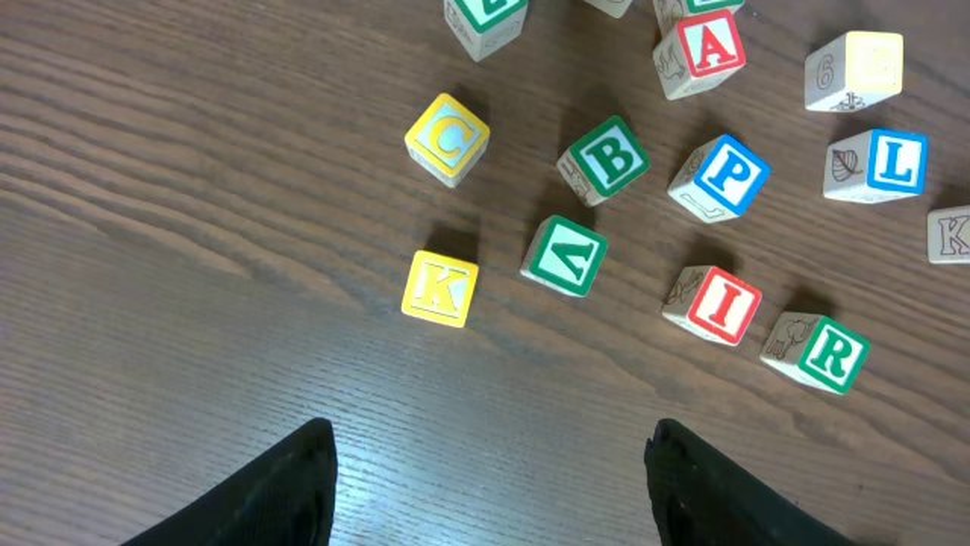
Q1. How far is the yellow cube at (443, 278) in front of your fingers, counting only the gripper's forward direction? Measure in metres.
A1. ~0.131 metres

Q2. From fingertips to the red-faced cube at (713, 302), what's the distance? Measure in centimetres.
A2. ~17.8 centimetres

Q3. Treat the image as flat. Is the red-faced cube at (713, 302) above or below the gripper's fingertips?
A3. above

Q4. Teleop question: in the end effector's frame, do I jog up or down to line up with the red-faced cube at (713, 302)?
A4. down

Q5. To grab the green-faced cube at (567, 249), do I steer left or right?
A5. right

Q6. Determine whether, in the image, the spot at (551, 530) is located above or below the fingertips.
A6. below

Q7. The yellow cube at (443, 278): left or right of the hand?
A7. left

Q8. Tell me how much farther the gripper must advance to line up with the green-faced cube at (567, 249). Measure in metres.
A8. ~0.141 metres

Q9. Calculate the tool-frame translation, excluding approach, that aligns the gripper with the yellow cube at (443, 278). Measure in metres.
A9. left by 0.020 metres / down by 0.029 metres

